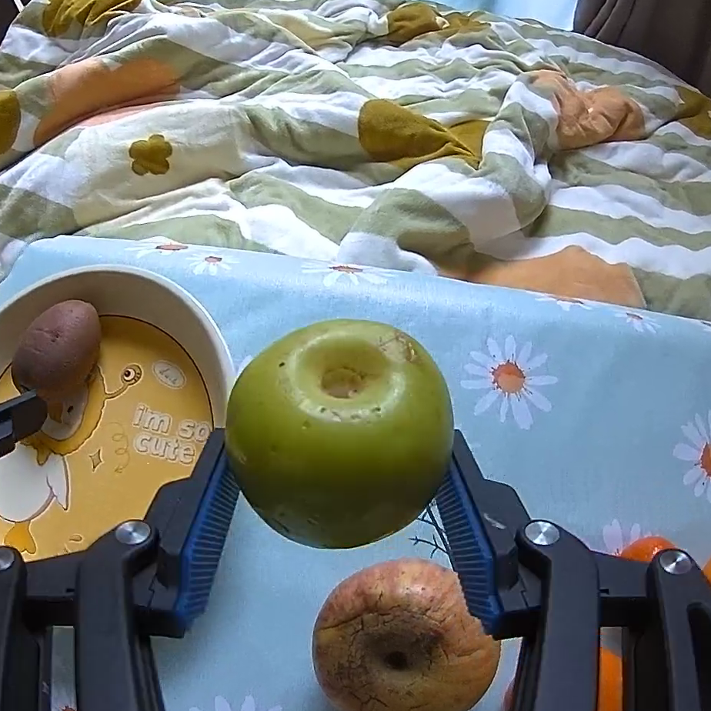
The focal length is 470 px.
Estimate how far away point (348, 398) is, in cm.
9.6
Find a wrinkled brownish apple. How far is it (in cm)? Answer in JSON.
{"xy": [403, 639], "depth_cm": 13.2}
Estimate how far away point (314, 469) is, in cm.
8.7
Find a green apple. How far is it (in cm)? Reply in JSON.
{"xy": [339, 435], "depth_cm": 8.8}
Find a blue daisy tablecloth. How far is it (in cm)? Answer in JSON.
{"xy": [601, 399], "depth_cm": 23.4}
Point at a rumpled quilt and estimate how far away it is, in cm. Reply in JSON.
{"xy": [333, 144], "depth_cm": 60.9}
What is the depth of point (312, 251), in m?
0.50
